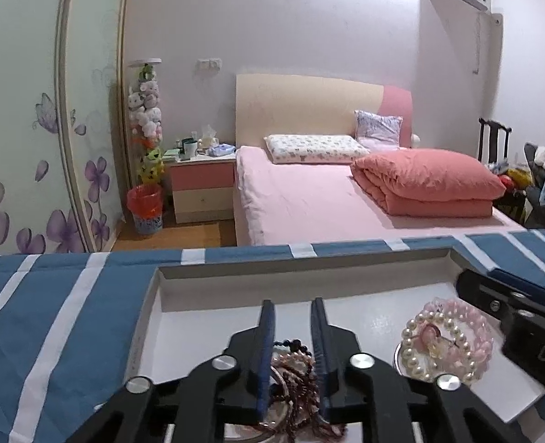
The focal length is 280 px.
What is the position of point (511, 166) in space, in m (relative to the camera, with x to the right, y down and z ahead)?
(1.931, -0.488, 1.665)

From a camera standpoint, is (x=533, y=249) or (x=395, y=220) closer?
(x=533, y=249)

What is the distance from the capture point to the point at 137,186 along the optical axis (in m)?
2.02

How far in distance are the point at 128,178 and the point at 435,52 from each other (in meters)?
2.87

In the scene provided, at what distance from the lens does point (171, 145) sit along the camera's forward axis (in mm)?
2017

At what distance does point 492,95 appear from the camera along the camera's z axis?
82.99 inches

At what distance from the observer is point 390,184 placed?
115.3cm

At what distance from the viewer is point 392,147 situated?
1944mm

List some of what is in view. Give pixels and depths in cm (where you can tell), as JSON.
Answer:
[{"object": "red bin", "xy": [147, 210], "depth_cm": 173.8}, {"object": "pink bead bracelet", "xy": [473, 329]}, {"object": "white pearl bracelet", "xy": [420, 347]}, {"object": "pink bed", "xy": [317, 200], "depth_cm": 124.3}, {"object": "sliding wardrobe", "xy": [18, 122]}, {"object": "blue-and-white striped cloth", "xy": [18, 329]}]

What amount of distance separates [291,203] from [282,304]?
0.98 meters

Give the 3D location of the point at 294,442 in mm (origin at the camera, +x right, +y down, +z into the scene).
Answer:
(11, 133, 132)

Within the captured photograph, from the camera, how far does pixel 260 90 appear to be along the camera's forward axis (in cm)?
190.6

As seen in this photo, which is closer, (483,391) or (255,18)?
(483,391)

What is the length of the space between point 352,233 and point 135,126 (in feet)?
5.30

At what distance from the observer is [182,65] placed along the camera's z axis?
177.6 centimetres

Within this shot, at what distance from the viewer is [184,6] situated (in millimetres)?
1565

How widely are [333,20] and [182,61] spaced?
46.77 inches

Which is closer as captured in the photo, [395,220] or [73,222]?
[395,220]
